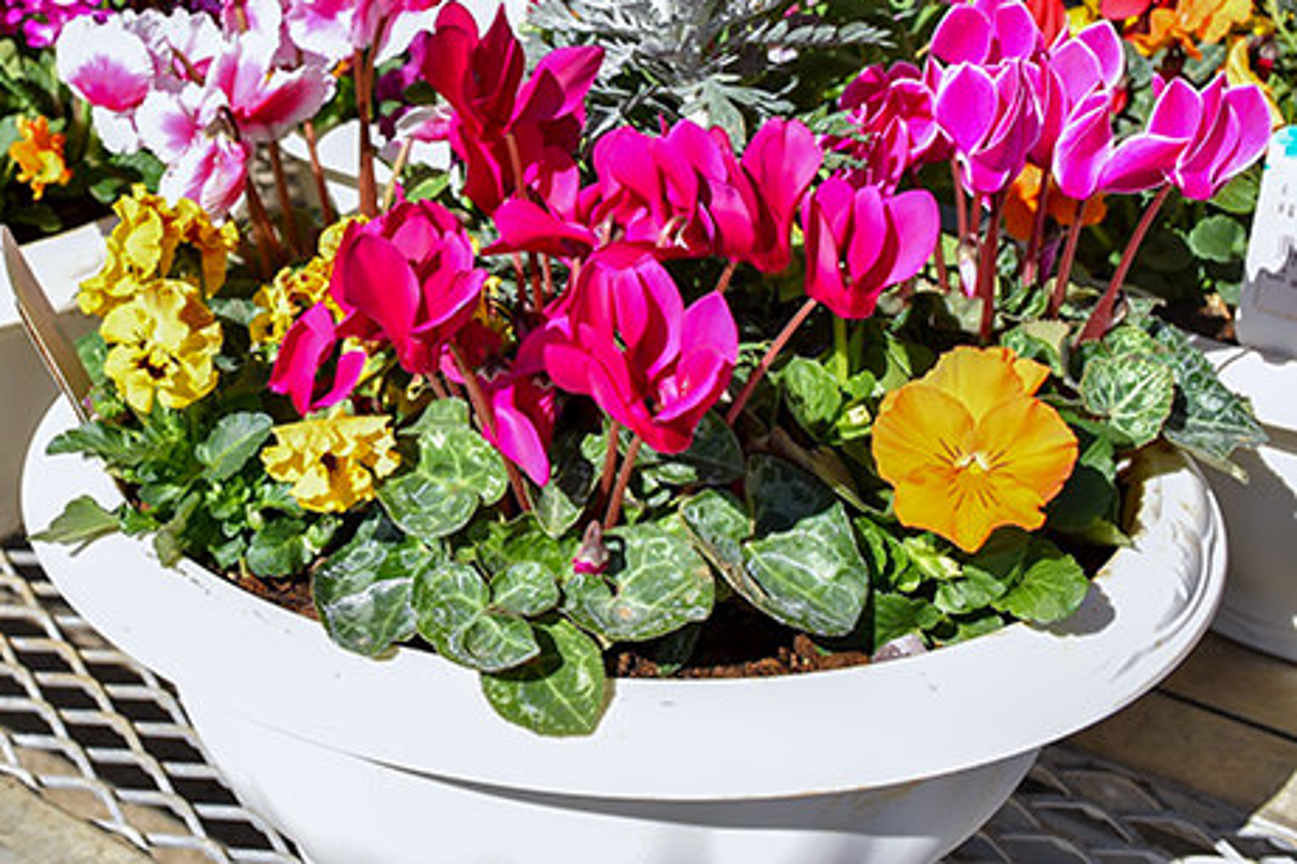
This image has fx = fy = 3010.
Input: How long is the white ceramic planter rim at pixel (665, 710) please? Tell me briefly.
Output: Roughly 13.6 inches.
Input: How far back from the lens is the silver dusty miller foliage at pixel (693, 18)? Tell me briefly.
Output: Depth: 41.6 inches.
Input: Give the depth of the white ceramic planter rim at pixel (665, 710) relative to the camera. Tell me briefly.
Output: Roughly 36.9 inches.
